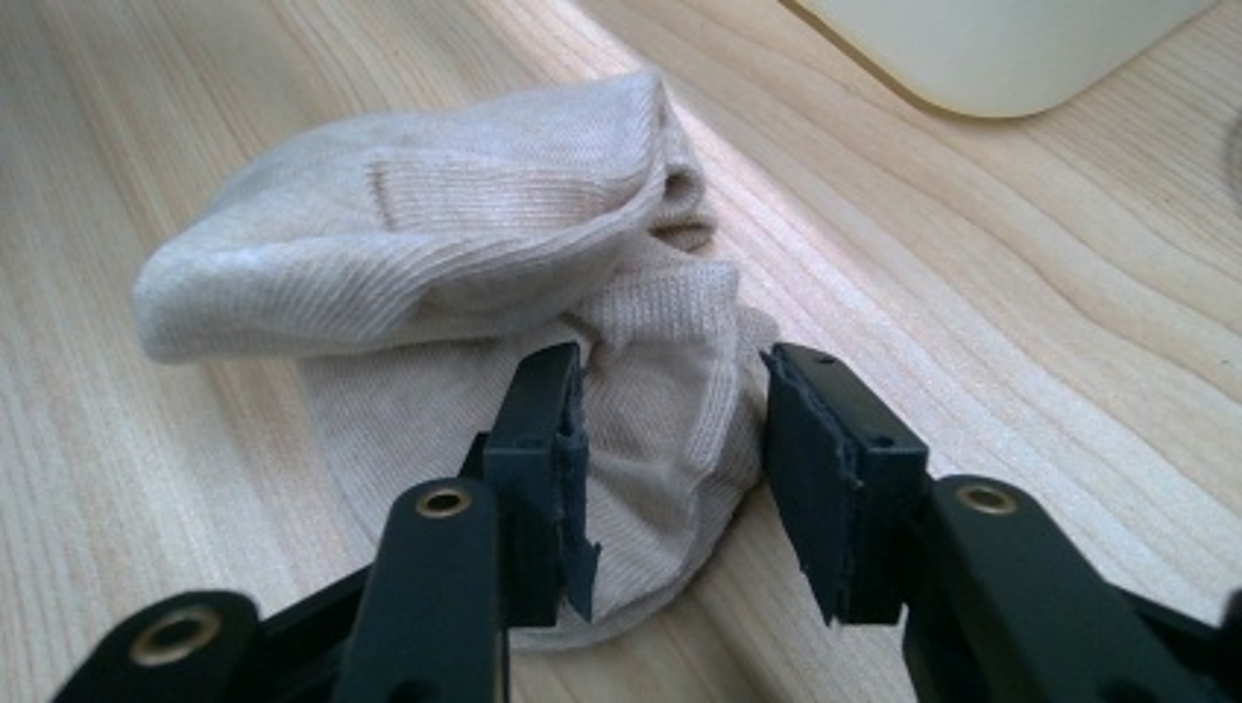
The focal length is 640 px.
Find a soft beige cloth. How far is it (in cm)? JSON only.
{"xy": [426, 244], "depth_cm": 7.6}
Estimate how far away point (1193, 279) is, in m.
0.12
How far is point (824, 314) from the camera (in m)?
0.12
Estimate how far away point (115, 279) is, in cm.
13.3
